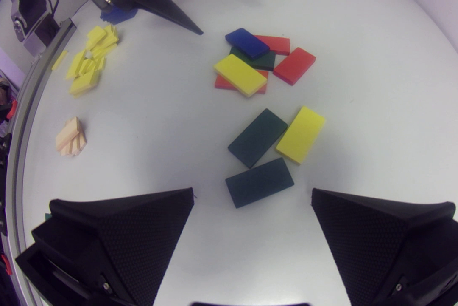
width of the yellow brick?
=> Just about 2.1 cm.
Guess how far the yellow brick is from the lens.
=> It's roughly 13.7 cm from the lens.
